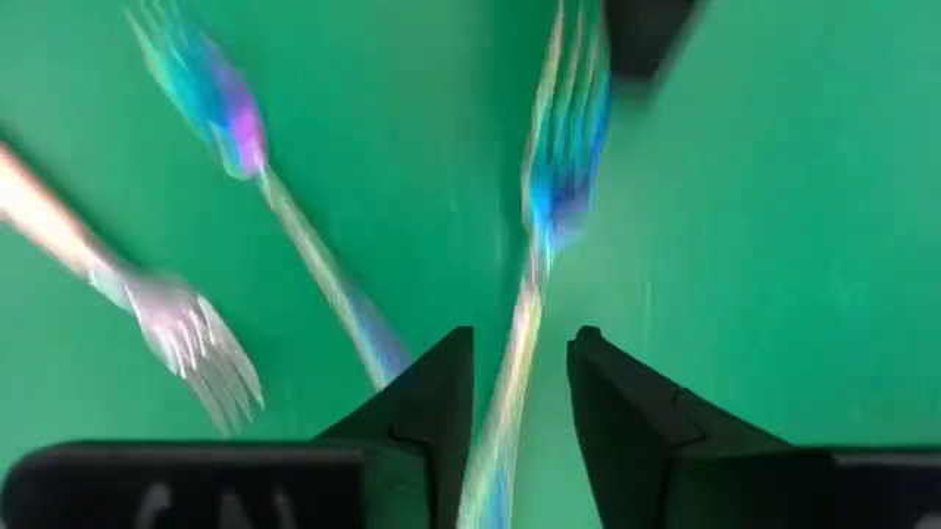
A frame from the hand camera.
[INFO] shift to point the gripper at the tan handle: 186 millimetres left, 11 millimetres up
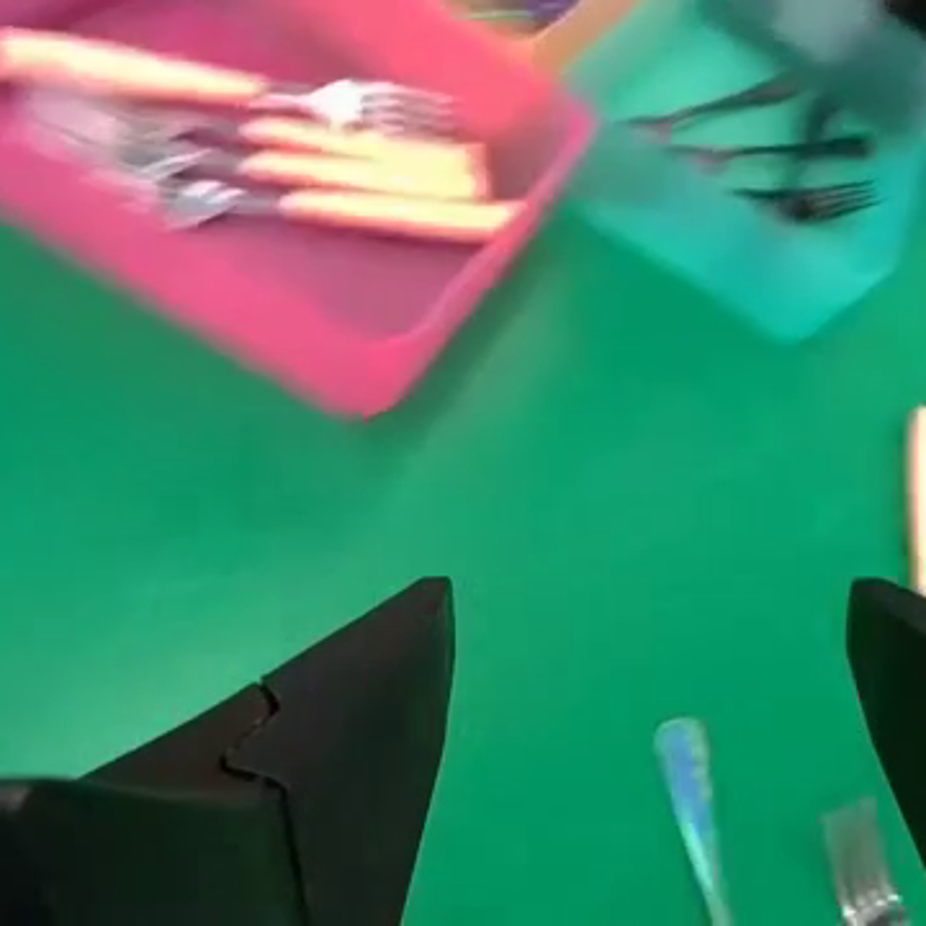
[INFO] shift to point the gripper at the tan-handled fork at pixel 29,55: 254 millimetres left, 104 millimetres up
